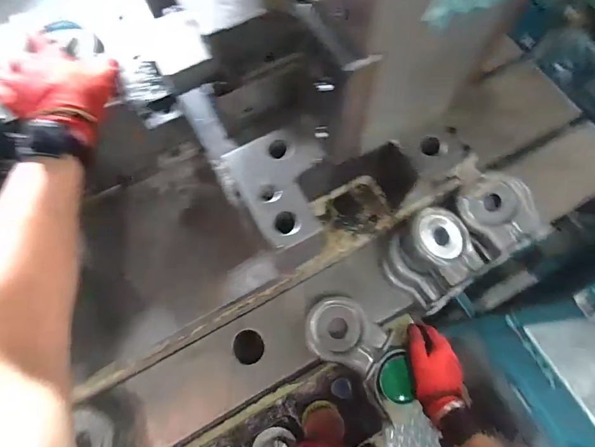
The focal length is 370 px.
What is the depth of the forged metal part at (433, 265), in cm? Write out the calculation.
Opposite edges: (392, 283), (459, 217)
True size ≈ 14.7 cm
Size in pixels = √((459 − 392)² + (283 − 217)²) = 94 px
Distance from the camera = focal length × true size ÷ size in pixels = 370 × 14.7 ÷ 94 = 57.9 cm
